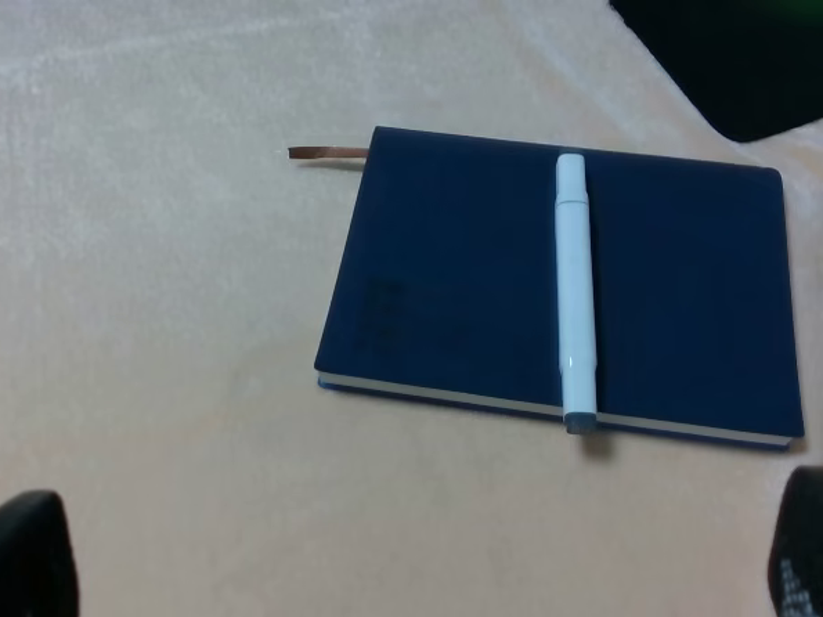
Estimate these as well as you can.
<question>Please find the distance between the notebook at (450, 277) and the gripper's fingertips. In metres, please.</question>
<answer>The distance separating the notebook at (450, 277) from the fingertips is 0.28 metres.</answer>
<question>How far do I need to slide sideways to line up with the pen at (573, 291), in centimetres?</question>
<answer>The lateral move that lines the hand up with the pen at (573, 291) is 8 centimetres right.</answer>
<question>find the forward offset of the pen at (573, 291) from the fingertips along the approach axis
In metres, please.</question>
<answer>Looking down the gripper's axis, the fingertips are behind the pen at (573, 291) by 0.25 metres.</answer>
